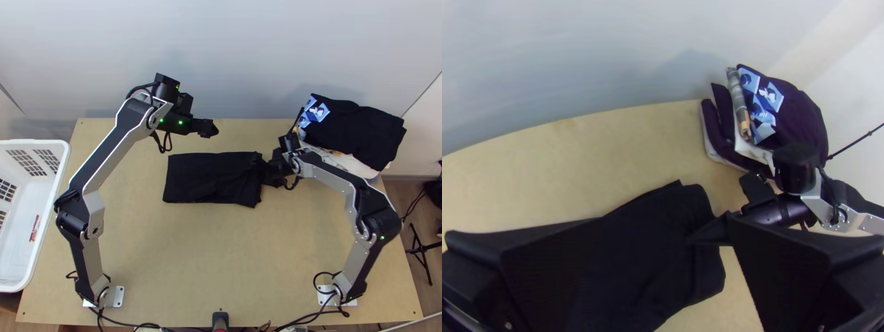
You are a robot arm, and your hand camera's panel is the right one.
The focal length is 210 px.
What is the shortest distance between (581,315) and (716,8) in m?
0.67

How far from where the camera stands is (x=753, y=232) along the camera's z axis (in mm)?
82

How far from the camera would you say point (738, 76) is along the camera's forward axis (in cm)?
42.7

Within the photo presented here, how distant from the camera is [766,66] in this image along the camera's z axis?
807 millimetres

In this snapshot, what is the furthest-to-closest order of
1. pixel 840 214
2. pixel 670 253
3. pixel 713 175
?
1. pixel 713 175
2. pixel 670 253
3. pixel 840 214

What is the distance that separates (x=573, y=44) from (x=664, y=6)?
201 millimetres

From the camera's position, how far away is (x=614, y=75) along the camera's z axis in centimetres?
48.9

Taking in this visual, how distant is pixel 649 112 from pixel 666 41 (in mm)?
193

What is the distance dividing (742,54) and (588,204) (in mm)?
689

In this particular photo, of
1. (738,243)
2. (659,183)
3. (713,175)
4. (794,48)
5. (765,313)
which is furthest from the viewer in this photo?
(794,48)

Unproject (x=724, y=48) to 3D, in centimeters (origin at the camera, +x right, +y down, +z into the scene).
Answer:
(19.4, -37.3, 57.6)

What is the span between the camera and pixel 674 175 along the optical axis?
16.22 inches

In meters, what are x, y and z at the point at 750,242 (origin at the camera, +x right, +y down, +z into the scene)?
(0.039, 0.034, 0.084)

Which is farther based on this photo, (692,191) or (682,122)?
(682,122)

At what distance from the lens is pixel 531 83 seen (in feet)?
1.19

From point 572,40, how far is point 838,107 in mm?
1876

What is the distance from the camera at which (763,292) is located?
0.226 feet

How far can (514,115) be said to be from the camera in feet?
1.33

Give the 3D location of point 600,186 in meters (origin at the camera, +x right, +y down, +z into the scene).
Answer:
(-0.102, 0.032, 0.335)

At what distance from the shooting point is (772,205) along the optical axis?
0.30 m

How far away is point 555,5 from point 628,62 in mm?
251

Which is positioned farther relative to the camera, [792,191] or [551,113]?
[551,113]

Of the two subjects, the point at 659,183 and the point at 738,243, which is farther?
the point at 659,183
